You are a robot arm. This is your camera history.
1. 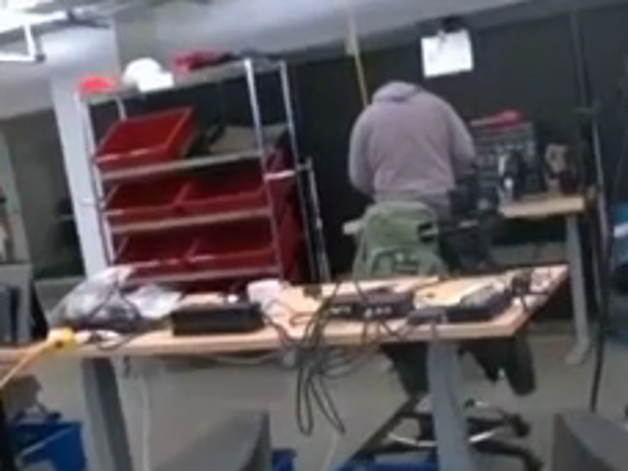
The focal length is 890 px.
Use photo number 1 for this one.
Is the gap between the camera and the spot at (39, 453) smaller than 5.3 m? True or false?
true
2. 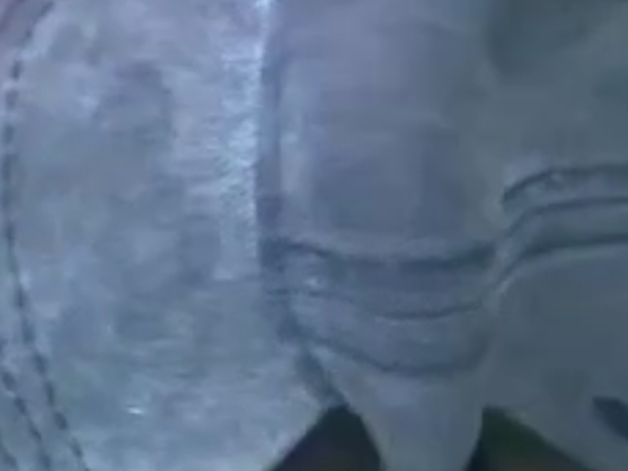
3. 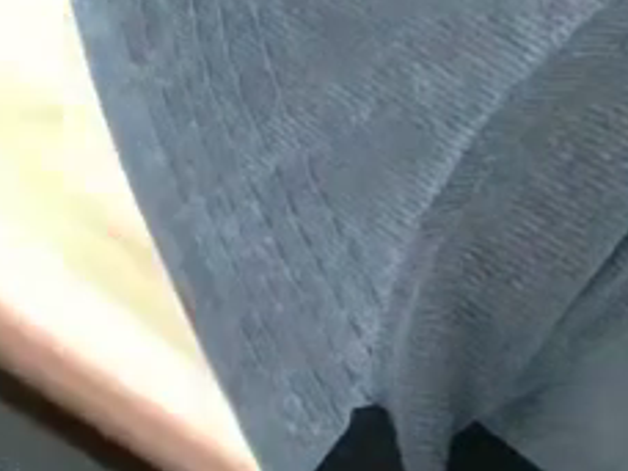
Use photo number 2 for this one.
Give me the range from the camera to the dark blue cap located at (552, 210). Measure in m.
0.12 m
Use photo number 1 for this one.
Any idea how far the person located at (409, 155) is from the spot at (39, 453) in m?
1.73 m
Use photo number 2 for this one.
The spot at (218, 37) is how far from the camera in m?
0.11 m
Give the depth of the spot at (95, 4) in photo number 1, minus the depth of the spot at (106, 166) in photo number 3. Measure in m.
5.43 m
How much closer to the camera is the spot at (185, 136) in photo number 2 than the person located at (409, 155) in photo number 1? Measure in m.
3.03 m
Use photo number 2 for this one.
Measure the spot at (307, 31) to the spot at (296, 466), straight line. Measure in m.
0.05 m
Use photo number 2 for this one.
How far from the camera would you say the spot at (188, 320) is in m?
0.11 m
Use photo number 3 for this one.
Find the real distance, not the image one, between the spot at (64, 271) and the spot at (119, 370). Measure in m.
0.04 m
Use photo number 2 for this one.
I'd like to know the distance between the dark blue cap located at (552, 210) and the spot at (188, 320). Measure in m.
0.05 m
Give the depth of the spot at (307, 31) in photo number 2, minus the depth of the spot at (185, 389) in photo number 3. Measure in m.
-0.18 m
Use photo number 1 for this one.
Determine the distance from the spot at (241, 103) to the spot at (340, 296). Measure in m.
2.62 m
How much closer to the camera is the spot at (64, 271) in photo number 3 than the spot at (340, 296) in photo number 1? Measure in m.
2.22 m
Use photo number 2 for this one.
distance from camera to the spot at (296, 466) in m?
0.09 m
